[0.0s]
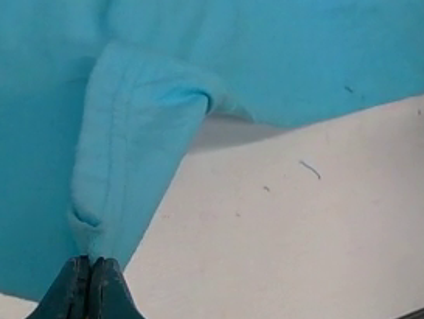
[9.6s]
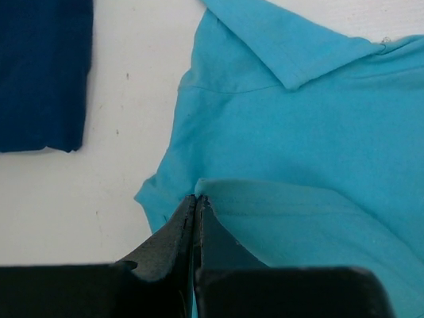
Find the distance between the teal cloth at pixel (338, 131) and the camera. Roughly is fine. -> 258 mm
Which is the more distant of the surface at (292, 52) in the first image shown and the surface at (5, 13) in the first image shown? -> the surface at (292, 52) in the first image shown
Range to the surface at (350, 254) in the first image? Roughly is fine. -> 492 mm
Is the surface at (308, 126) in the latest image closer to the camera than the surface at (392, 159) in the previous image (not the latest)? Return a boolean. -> true
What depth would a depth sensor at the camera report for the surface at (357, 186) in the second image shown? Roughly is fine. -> 251 mm
